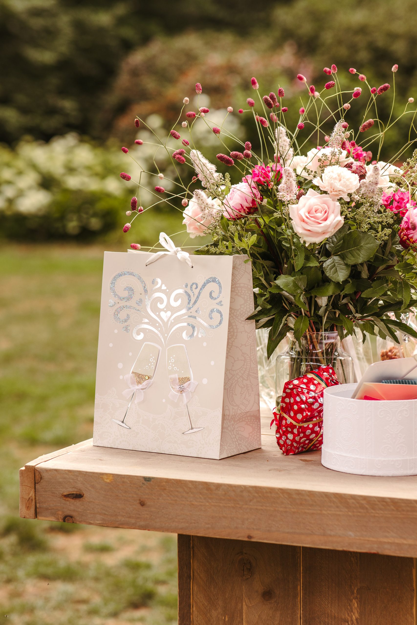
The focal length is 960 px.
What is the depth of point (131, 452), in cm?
155.0
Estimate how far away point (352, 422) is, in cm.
141.6
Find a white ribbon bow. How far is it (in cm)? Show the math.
Location: (170, 250)
Opposite edges: (156, 252), (190, 259)
Apparent size = sqrt((190 - 156)^2 + (259 - 252)^2) = 35 px
True size ≈ 5.7 cm
Depth = focal length * true size / apparent size = 960 * 5.7 / 35 = 156.3 cm
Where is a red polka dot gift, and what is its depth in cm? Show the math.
Location: (302, 411)
Opposite edges: (287, 455), (319, 367)
Apparent size = sqrt((319 - 287)^2 + (455 - 367)^2) = 94 px
True size ≈ 15.1 cm
Depth = focal length * true size / apparent size = 960 * 15.1 / 94 = 154.2 cm
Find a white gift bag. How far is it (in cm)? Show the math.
Location: (177, 355)
Opposite edges: (166, 237), (185, 455)
Apparent size = sqrt((185 - 166)^2 + (455 - 237)^2) = 219 px
True size ≈ 35.1 cm
Depth = focal length * true size / apparent size = 960 * 35.1 / 219 = 153.9 cm
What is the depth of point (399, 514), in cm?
134.2
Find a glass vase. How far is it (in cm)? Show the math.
Location: (312, 358)
Opposite edges: (275, 365), (347, 354)
Apparent size = sqrt((347 - 275)^2 + (365 - 354)^2) = 73 px
True size ≈ 12.4 cm
Depth = focal length * true size / apparent size = 960 * 12.4 / 73 = 163.1 cm
